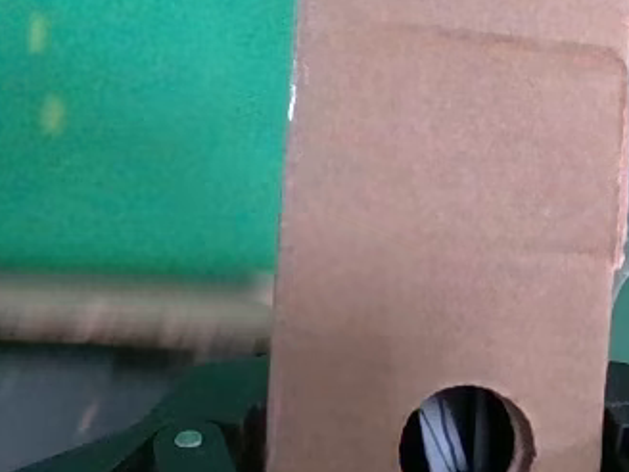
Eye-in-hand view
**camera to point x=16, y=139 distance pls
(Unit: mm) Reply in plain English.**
About 544mm from the camera.

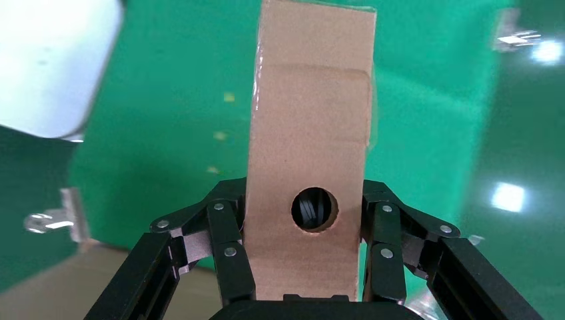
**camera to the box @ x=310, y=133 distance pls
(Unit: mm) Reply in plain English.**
About 123mm from the camera.

